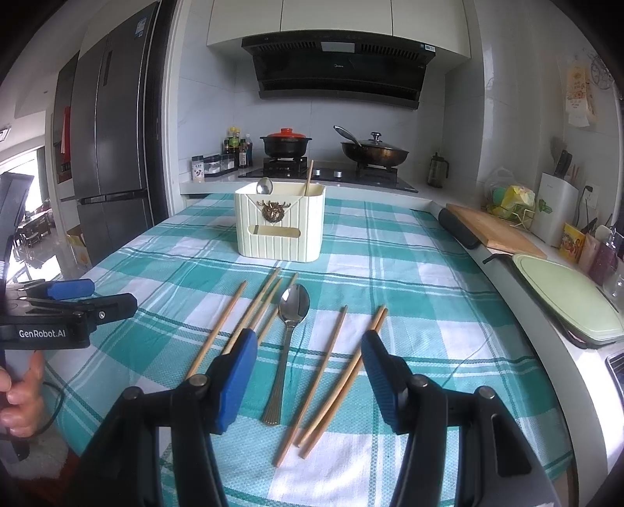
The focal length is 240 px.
Suppose I mirror this picture across its horizontal axis. Would the fridge at (117,176) then appear on the left or right?
left
Before grasping, the arm should get the cutting board at (492,231) into the image centre. Should the camera yaw left or right?
right
